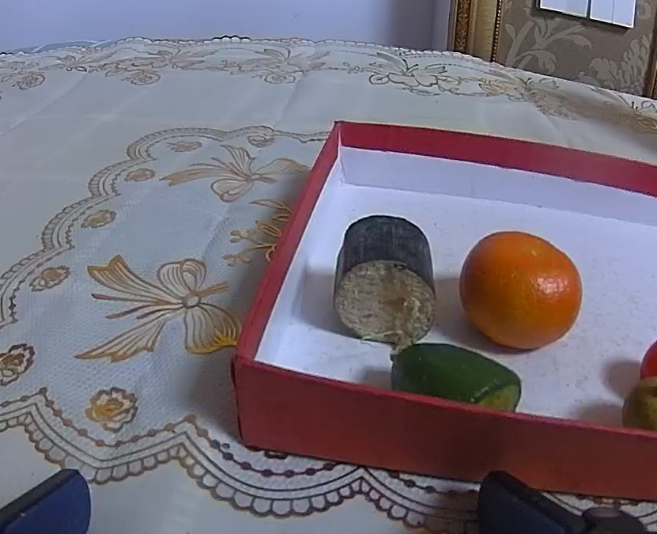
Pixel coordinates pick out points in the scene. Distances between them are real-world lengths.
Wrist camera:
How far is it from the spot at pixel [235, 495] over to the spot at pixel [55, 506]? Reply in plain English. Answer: 5.1 centimetres
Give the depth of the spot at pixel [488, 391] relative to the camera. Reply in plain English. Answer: Estimated at 14.5 centimetres.
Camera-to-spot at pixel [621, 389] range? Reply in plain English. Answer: Estimated at 18.4 centimetres.
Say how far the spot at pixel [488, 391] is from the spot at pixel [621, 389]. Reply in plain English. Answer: I get 7.3 centimetres.
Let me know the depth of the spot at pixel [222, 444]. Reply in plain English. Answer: It's 15.8 centimetres away.
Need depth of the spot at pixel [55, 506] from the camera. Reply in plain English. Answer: The spot at pixel [55, 506] sits about 10.7 centimetres away.
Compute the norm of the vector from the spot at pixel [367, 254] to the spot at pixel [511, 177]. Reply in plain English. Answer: 13.3 centimetres or so.
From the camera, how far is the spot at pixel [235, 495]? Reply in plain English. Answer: Close to 14.4 centimetres.
